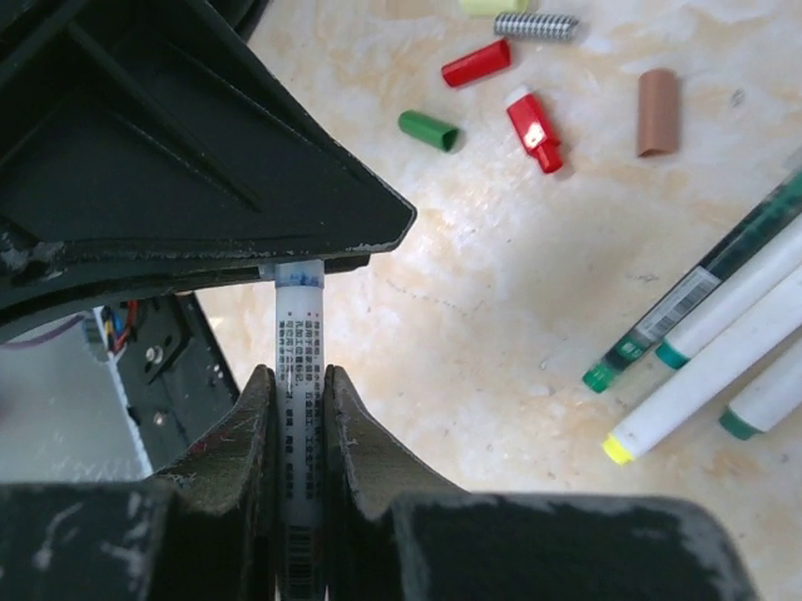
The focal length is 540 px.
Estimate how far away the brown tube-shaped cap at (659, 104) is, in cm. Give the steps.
True size: about 3.2 cm
Endpoints: (658, 155), (660, 68)
Apparent size = sqrt((660 - 658)^2 + (155 - 68)^2) = 87 px
Distance from the camera = focal length * true size / apparent size = 540 * 3.2 / 87 = 19.9 cm
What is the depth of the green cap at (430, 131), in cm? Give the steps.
True size: about 3.2 cm
Endpoints: (398, 119), (456, 141)
Apparent size = sqrt((456 - 398)^2 + (141 - 119)^2) = 62 px
Distance from the camera = focal length * true size / apparent size = 540 * 3.2 / 62 = 27.9 cm
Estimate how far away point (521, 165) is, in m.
0.241
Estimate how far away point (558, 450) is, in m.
0.227
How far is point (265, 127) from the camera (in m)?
0.120
